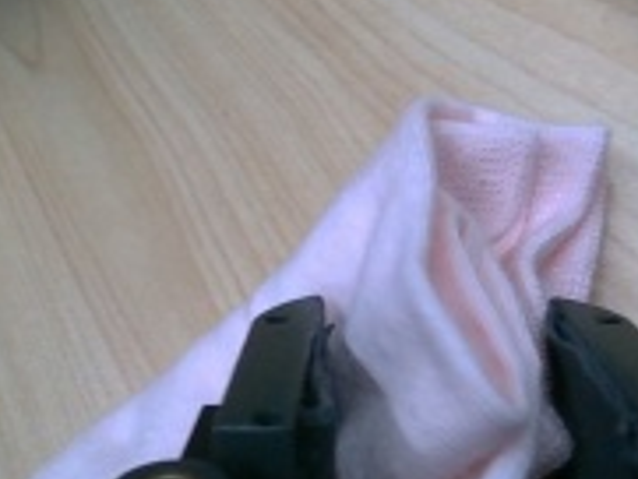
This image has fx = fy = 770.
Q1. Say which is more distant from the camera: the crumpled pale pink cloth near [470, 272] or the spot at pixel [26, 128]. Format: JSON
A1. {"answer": "spot at pixel [26, 128]"}

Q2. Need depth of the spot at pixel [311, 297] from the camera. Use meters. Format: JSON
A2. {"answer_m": 0.094}

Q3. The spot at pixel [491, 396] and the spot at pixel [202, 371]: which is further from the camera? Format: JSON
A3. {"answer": "spot at pixel [202, 371]"}

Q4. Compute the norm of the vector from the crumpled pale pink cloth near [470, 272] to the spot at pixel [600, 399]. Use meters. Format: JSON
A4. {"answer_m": 0.026}

